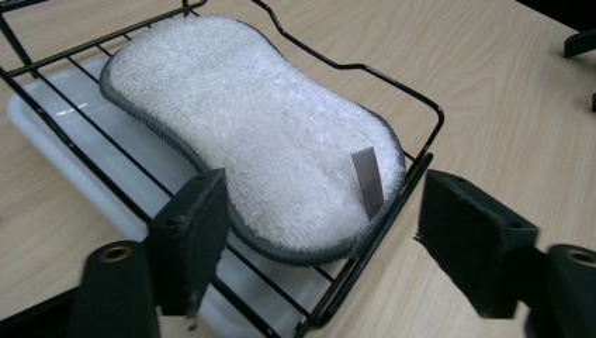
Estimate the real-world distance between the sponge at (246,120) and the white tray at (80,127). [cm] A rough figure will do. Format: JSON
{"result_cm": 10}
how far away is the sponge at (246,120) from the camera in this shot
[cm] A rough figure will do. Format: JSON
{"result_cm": 16}
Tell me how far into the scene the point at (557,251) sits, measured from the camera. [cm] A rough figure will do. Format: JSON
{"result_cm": 6}
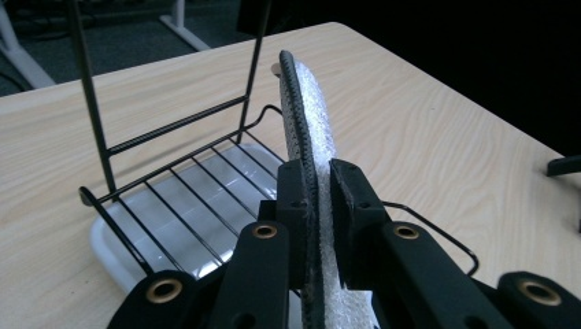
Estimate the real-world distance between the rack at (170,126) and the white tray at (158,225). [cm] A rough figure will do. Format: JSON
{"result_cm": 6}
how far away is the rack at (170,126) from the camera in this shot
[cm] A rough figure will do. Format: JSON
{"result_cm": 18}
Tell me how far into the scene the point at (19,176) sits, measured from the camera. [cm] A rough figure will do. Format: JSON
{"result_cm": 20}
